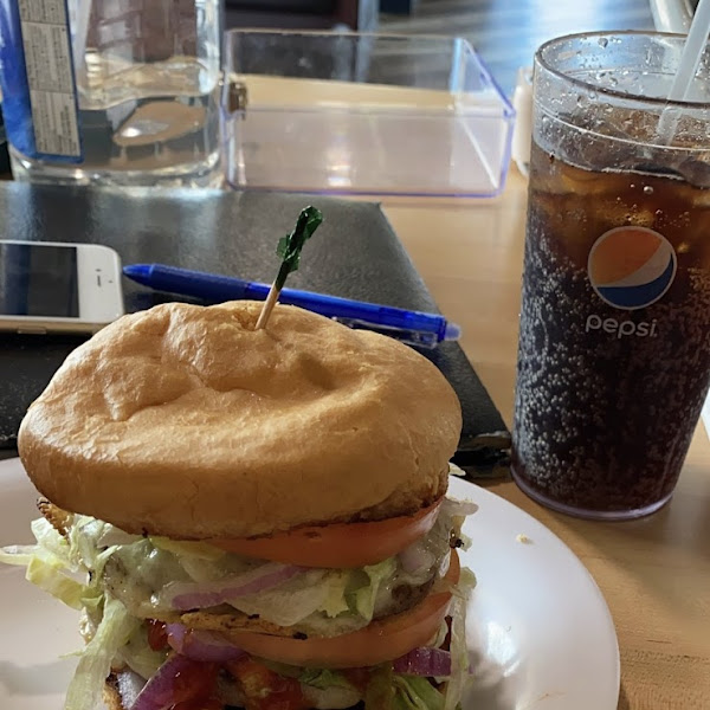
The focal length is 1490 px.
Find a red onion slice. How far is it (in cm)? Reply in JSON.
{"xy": [227, 587], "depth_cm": 39.2}
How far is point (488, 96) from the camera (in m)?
0.821
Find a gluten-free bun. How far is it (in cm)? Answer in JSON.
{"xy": [239, 425], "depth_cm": 38.1}
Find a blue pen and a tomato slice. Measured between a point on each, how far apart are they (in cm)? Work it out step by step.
Blue pen: pixel (305, 299), depth ≈ 59.5 cm
Tomato slice: pixel (360, 640), depth ≈ 40.4 cm
Difference across the image ≈ 10.2 cm
Depth difference = 59.5 - 40.4 = 19.1 cm
Total distance = √(difference across the image² + depth difference²) = √(10.2² + 19.1²) = 21.7 cm
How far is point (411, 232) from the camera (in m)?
0.741
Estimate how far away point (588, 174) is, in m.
0.458
